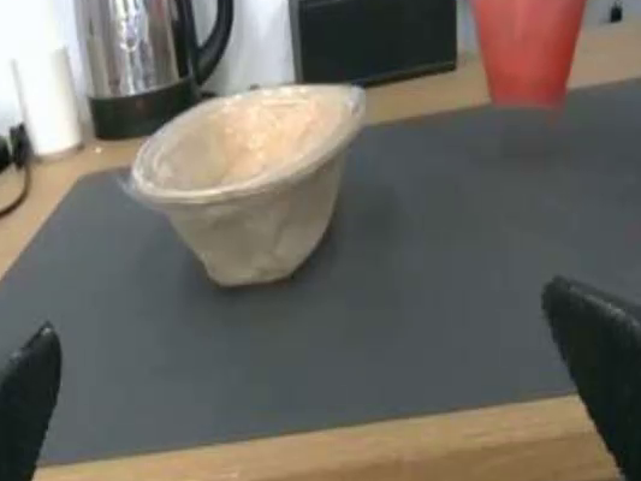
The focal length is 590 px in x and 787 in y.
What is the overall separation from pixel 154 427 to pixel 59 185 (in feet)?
1.362

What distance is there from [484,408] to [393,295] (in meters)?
0.090

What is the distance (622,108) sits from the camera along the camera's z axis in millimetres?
522

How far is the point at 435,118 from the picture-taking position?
573 mm

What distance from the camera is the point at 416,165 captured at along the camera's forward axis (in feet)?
1.541

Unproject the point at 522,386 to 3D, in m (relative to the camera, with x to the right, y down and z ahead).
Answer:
(0.077, 0.043, 0.233)

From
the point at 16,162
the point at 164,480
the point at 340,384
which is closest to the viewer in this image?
the point at 164,480

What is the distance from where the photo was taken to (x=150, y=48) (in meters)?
0.679

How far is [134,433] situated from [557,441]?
0.522 ft

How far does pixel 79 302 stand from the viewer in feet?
1.131

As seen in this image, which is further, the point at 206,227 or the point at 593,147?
the point at 593,147

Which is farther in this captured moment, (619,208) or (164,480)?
(619,208)

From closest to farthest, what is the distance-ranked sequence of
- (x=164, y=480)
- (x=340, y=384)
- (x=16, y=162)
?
(x=164, y=480)
(x=340, y=384)
(x=16, y=162)

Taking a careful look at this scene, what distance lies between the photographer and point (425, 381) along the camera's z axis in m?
0.242

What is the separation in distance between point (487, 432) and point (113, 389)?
0.533 feet

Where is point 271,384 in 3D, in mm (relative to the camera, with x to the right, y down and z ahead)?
(-22, 47, 251)

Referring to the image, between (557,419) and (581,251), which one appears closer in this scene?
(557,419)

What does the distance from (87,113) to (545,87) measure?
1.896ft

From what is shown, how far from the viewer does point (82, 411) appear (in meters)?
0.249

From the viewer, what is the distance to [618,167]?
1.367ft

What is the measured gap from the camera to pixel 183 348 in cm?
28.4

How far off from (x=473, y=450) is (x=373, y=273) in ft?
0.431

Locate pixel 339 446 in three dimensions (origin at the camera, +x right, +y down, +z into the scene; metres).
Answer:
(0.007, 0.056, 0.212)
